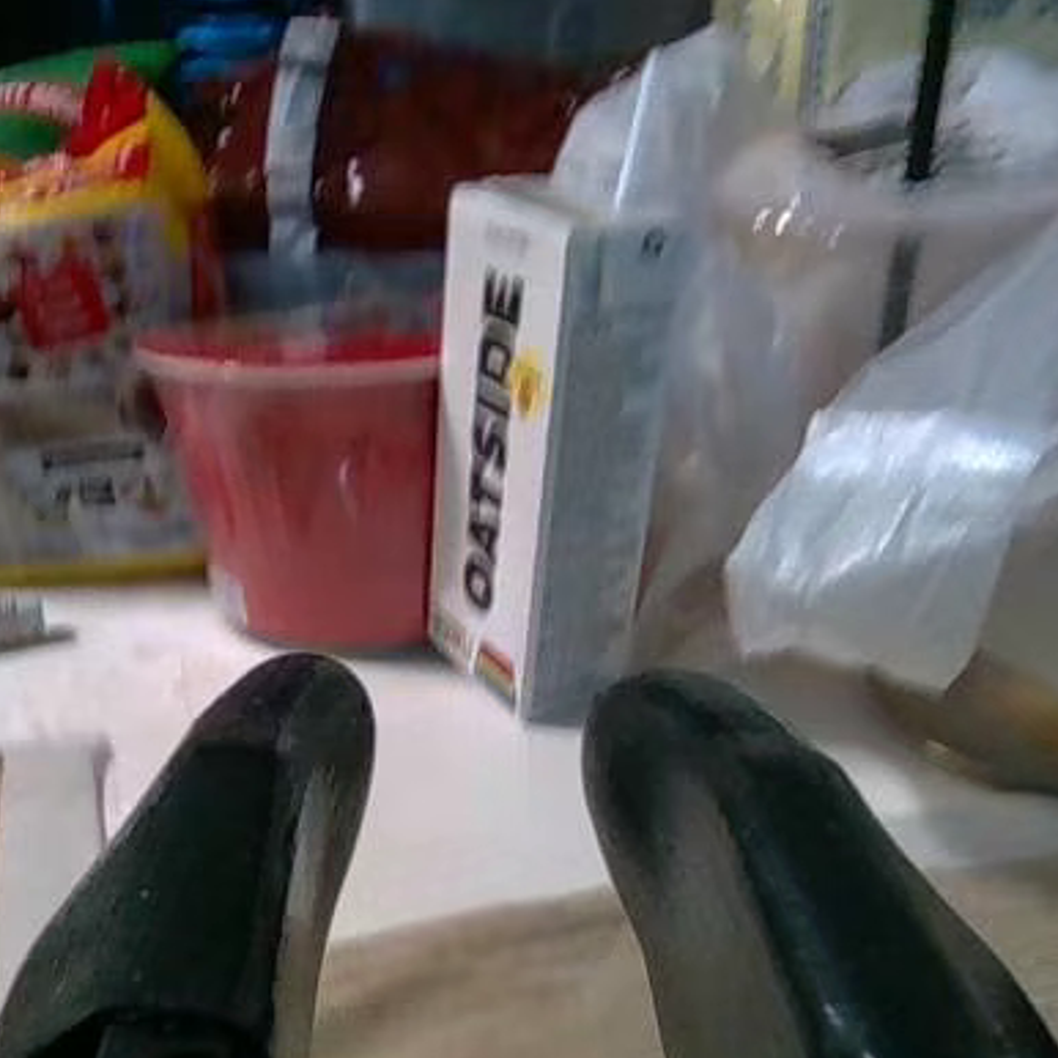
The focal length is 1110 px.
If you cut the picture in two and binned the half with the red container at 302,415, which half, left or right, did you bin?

left

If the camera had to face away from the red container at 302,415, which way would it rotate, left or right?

right

